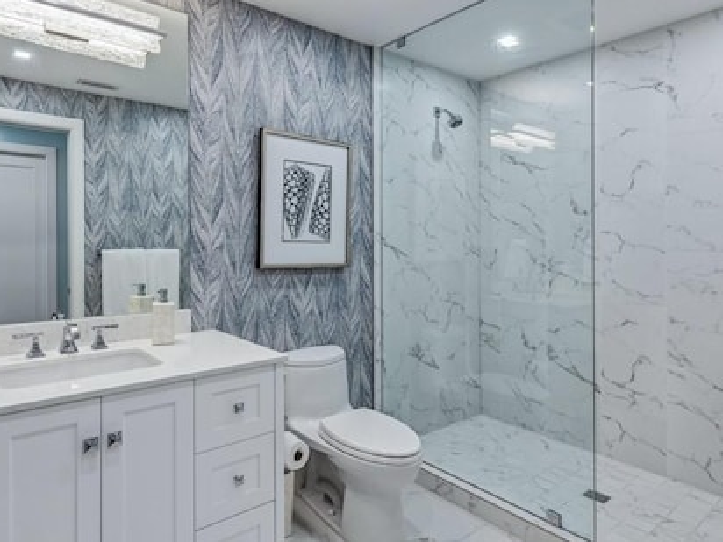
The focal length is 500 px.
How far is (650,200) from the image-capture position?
114 inches

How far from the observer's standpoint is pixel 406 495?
8.74ft

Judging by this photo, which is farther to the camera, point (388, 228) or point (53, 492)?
point (388, 228)

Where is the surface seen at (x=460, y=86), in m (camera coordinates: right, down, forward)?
(0.56, -1.08, 2.98)

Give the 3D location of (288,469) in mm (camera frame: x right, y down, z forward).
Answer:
(-314, 818, 2092)

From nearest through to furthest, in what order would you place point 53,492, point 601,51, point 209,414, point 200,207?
point 53,492, point 209,414, point 200,207, point 601,51

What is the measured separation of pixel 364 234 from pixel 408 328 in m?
0.63

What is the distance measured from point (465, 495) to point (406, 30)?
2.41m

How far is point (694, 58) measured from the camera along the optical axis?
2.72 meters

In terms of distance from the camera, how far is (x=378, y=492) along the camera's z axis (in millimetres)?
2149

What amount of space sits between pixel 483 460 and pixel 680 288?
134cm

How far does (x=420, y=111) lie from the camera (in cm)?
301

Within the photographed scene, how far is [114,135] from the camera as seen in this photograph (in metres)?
1.86

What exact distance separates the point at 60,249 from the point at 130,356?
0.49m

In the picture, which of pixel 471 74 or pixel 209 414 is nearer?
pixel 209 414

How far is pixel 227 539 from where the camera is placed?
167 cm

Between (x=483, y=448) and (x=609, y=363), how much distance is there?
86 cm

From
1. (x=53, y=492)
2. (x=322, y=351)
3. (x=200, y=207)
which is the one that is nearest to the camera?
(x=53, y=492)

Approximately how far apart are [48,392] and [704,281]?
2937mm

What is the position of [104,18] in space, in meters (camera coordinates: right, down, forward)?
(-1.01, -0.99, 1.78)

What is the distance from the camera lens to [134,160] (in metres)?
1.92

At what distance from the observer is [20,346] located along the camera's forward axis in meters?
1.66
